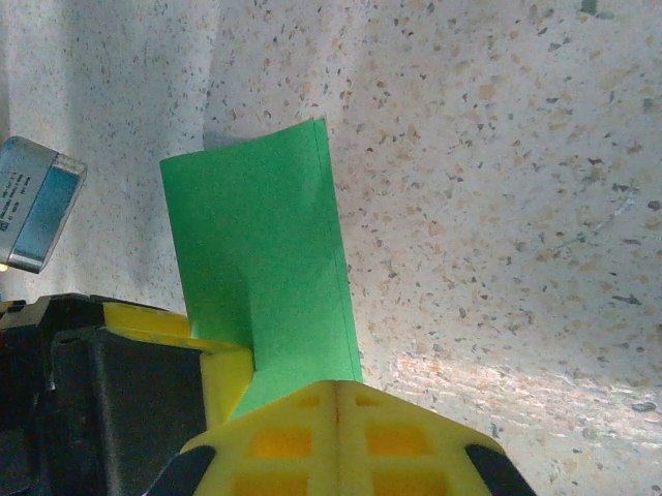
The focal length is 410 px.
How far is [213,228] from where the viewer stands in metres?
0.186

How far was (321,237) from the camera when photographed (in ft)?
0.505

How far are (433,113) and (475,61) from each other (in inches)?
0.67

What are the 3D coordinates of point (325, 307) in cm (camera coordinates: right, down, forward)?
(-0.3, 2.2, 15.8)

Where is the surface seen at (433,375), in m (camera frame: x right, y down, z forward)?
(0.034, 0.041, 0.134)

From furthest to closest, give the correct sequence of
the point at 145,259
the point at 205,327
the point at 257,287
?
the point at 145,259 → the point at 205,327 → the point at 257,287

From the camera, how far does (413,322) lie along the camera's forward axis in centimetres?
13.6

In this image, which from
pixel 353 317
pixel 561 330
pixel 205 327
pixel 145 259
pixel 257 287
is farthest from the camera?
pixel 145 259

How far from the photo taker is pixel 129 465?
0.136 meters

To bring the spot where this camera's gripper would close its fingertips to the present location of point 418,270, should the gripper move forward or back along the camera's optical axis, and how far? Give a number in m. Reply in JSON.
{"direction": "forward", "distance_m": 0.038}

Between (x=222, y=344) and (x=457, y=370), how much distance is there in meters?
0.097

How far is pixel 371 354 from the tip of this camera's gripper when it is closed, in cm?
5.8

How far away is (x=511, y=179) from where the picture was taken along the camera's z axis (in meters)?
0.108

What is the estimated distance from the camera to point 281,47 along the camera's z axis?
15.1 cm

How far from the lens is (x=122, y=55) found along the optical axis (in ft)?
0.749

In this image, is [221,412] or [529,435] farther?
[221,412]

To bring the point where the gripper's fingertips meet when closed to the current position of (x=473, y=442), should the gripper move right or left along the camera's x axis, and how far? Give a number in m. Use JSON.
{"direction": "right", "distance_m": 0.021}

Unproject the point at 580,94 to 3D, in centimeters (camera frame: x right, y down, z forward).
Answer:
(5.9, -3.7, 9.5)

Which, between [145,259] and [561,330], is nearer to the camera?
[561,330]

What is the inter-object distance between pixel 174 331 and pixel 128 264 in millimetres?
96

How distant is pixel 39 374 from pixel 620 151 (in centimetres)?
18.5

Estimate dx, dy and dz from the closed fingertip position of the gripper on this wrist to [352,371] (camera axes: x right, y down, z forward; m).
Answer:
(0.006, 0.012, 0.064)

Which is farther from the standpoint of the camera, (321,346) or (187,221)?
(187,221)

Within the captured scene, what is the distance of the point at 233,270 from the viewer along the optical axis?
183 millimetres

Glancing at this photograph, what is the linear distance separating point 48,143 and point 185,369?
295mm

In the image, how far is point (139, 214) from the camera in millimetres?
250

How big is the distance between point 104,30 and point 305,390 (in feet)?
0.838
